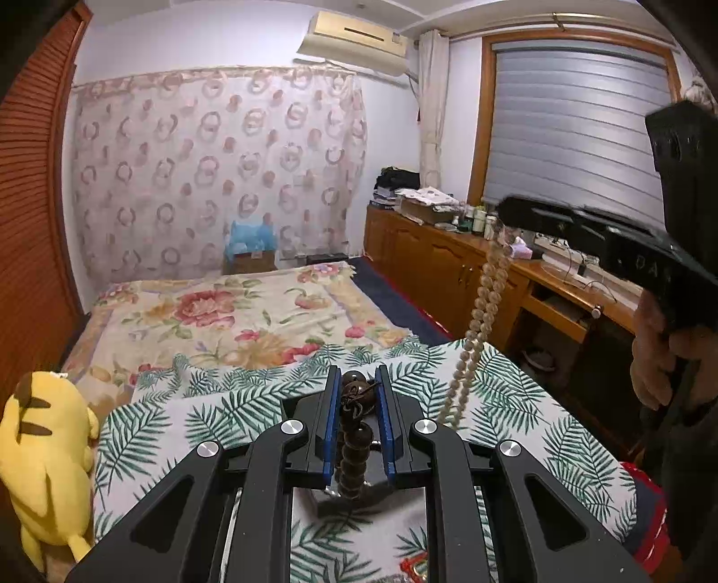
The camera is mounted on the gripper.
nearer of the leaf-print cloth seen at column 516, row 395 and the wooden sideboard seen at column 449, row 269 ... leaf-print cloth
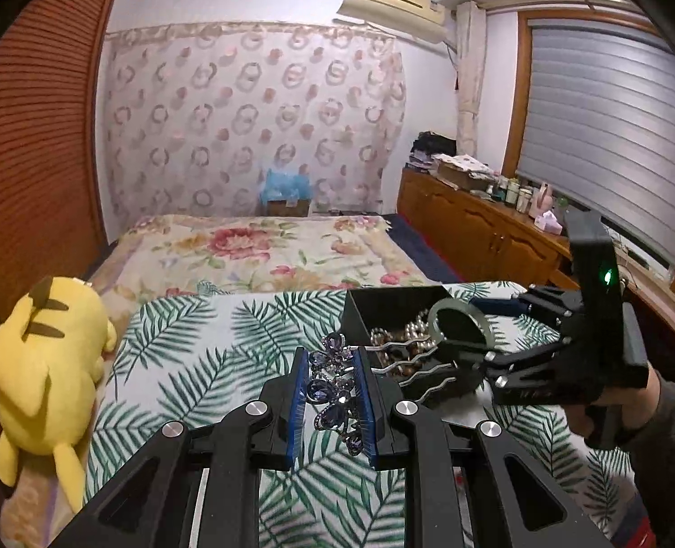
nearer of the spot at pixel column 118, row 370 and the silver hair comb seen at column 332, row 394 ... silver hair comb seen at column 332, row 394
